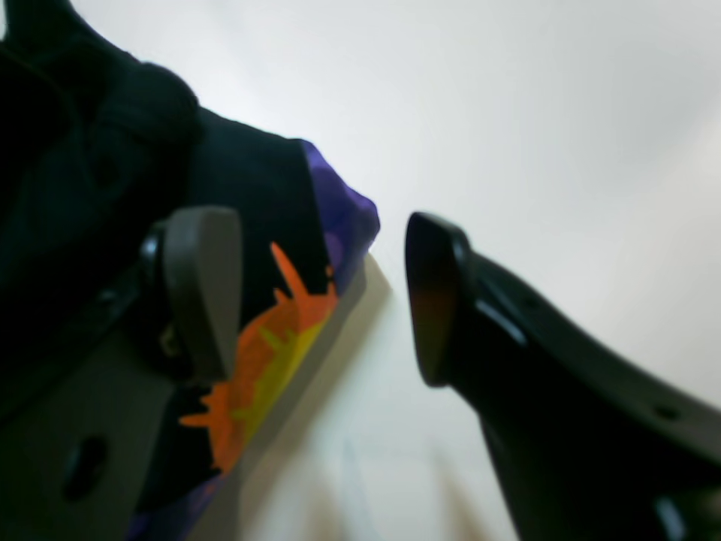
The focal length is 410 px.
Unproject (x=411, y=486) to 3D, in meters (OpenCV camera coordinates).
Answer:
(0.022, 0.096, 0.184)

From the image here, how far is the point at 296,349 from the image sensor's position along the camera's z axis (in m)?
0.160

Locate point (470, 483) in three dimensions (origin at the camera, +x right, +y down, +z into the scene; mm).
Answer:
(48, 95, 188)

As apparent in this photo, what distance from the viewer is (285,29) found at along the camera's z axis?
253 mm

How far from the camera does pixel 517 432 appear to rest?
2.97 inches

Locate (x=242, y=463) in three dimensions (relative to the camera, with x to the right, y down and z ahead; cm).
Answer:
(-5.3, 8.6, 17.8)

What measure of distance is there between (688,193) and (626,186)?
0.035 m

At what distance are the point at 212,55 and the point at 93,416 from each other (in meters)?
0.241

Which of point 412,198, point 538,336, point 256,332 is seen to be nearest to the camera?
point 538,336

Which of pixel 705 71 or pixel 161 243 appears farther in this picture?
pixel 705 71

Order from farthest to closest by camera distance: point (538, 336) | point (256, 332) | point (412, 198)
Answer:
1. point (412, 198)
2. point (256, 332)
3. point (538, 336)

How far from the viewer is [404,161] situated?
0.234 m

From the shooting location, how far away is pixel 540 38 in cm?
27.0

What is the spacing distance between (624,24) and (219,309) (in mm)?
325

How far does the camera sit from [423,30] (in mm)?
263

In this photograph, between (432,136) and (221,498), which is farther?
(432,136)

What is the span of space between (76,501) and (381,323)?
0.156 meters

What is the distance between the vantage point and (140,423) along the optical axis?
0.076 metres

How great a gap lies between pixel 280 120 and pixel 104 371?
0.197m

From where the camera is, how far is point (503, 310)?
0.077 meters

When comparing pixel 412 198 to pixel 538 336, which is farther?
pixel 412 198

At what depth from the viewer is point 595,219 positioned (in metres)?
0.236

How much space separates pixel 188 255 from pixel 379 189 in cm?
16.2
